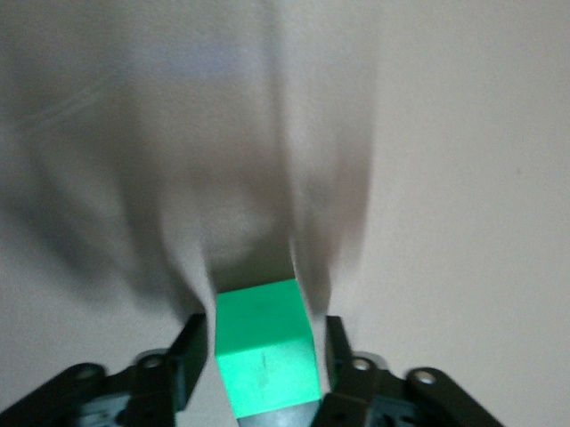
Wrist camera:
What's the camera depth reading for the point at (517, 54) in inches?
5 inches.
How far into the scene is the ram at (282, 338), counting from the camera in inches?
Not in frame.
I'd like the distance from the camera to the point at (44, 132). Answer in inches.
5 inches.
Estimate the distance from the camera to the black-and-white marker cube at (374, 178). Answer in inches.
No black-and-white marker cube in this image.
